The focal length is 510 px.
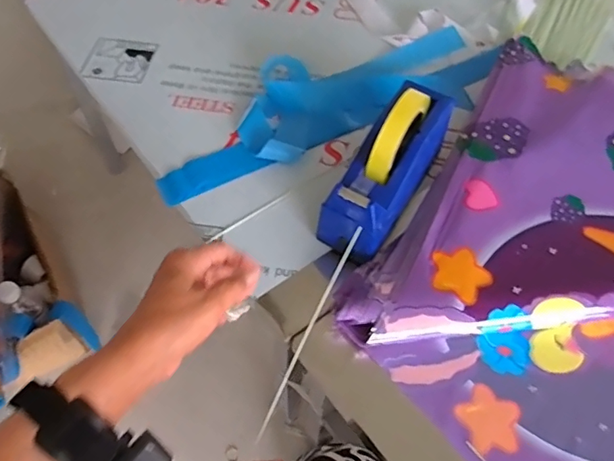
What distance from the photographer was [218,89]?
2.364ft

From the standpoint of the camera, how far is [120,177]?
1204 millimetres

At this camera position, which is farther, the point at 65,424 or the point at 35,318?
the point at 35,318

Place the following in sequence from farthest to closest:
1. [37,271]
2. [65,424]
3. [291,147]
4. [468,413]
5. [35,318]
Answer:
1. [37,271]
2. [35,318]
3. [291,147]
4. [468,413]
5. [65,424]

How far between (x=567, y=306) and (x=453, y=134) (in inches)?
10.77

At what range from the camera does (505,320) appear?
0.50 metres

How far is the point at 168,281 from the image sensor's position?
354 millimetres

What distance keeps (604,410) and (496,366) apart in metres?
0.10

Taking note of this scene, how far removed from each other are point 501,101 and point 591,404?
36.6 centimetres

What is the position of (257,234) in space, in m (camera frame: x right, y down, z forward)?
(-0.058, 0.005, 0.591)

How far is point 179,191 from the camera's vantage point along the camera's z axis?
2.014ft

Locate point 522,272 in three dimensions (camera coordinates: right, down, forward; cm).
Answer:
(22.2, 4.3, 51.9)

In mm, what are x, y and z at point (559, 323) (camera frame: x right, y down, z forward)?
(255, 94, 512)

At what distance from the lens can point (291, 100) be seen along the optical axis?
0.70m

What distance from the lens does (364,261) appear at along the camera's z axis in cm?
55.4

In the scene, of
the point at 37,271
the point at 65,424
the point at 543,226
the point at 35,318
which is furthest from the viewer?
the point at 37,271

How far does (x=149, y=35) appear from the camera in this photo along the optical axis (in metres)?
0.78

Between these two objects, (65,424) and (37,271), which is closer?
(65,424)

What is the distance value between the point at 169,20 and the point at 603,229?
68.9cm

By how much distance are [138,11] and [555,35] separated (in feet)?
2.18

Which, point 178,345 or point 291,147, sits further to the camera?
point 291,147

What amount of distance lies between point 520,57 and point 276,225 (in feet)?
1.34

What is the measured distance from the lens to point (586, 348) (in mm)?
520
